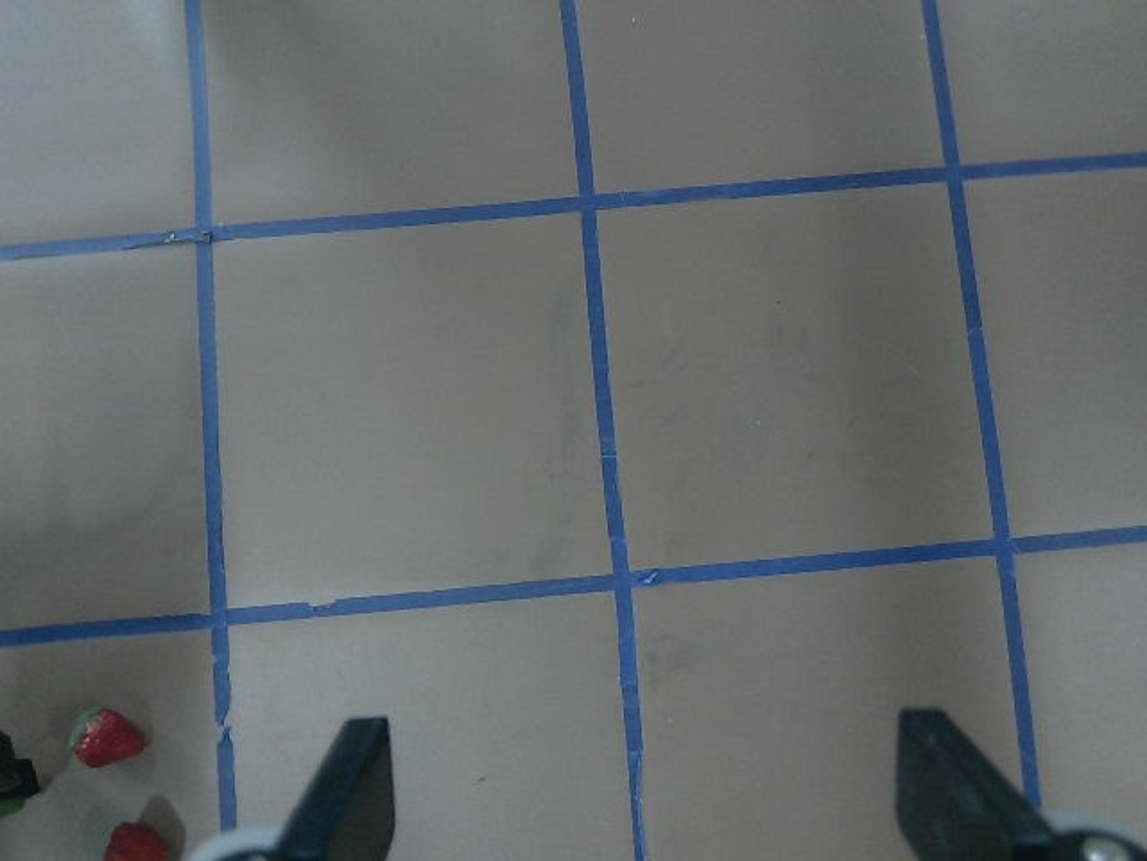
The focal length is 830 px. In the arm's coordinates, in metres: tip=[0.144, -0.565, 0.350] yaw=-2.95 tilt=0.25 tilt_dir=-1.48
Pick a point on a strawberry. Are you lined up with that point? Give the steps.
Strawberry: pixel (104, 739)
Spot straight below the gripper: (591, 612)
Gap right in the picture ≈ -0.279 m
Gap up in the picture ≈ -0.065 m
Picture right, in the arm's axes = (cos(yaw), sin(yaw)) = (cos(-2.95), sin(-2.95)) = (-0.982, -0.190)
Picture up, in the arm's axes = (-sin(yaw), cos(yaw)) = (0.190, -0.982)
Move = gap right × picture right + gap up × picture up = -0.279 × (-0.982, -0.190) + (-0.065) × (0.190, -0.982) = (0.262, 0.117) m
Target = tip + move = (0.144, -0.565) + (0.262, 0.117) = (0.406, -0.448) m
Length of the move = √(0.262² + 0.117²) = 0.287 m
Lined up (within 0.02 m)? 0.287 ≥ 0.02, so no
